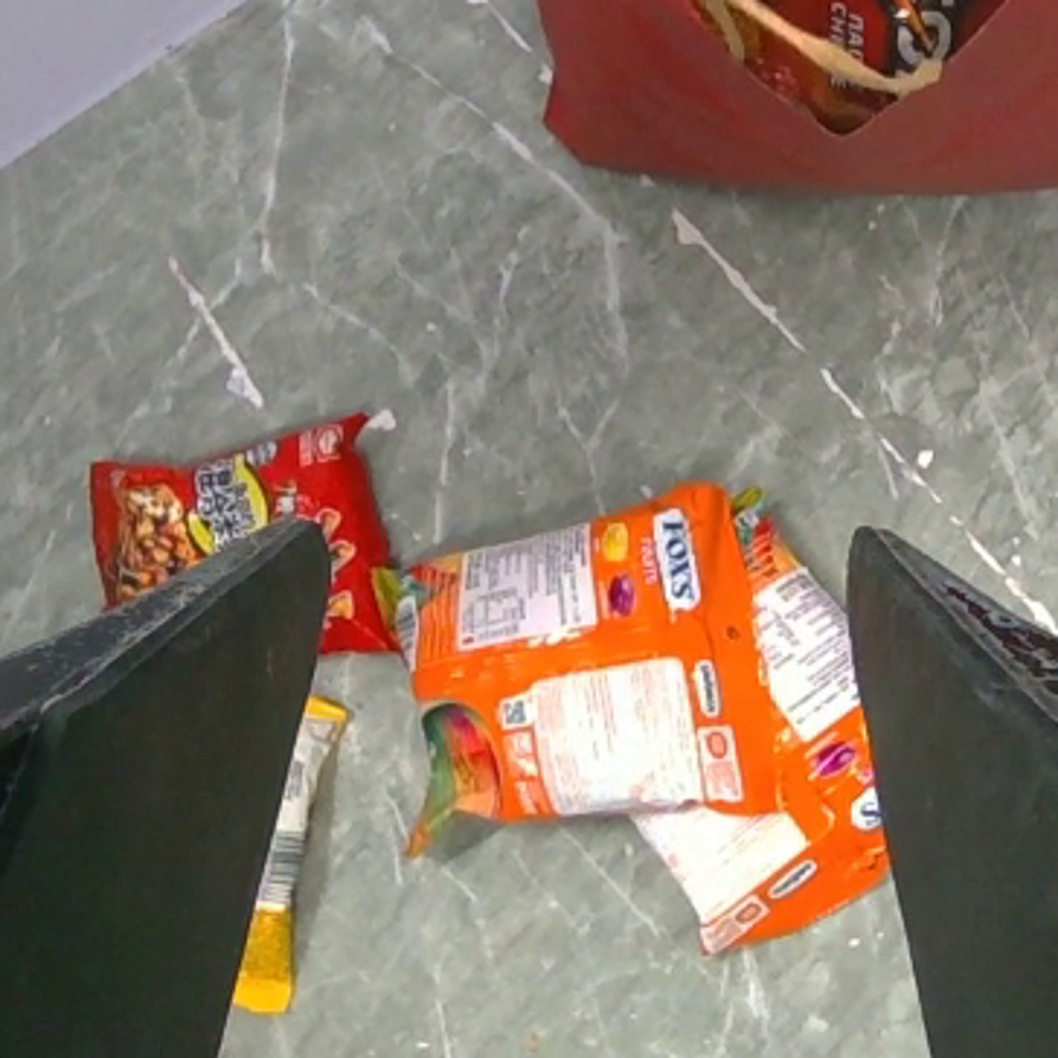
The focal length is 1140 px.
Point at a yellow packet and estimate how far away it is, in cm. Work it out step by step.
Location: (265, 983)
Endpoints: (260, 1012), (329, 700)
Size in the image = sqrt((329 - 260)**2 + (1012 - 700)**2) = 320 px
Real size ~ 13.0 cm
Distance from the camera = focal length * real size / size in the image = 1140 * 13.0 / 320 = 46.3 cm
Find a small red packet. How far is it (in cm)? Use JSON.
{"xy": [161, 518], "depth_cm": 52.3}
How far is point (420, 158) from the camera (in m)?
0.607
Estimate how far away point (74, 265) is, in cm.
61.2
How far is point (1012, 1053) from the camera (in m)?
0.086
